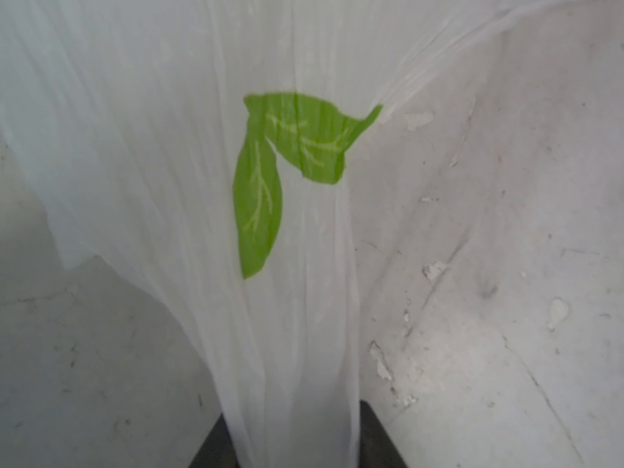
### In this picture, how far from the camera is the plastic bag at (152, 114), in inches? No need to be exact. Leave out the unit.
4

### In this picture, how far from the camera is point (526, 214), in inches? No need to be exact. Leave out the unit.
4

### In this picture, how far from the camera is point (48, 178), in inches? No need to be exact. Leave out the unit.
4

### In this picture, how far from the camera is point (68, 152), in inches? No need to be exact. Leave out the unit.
4

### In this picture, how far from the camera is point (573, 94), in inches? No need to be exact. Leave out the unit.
4

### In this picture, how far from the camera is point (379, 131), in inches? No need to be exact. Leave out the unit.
4

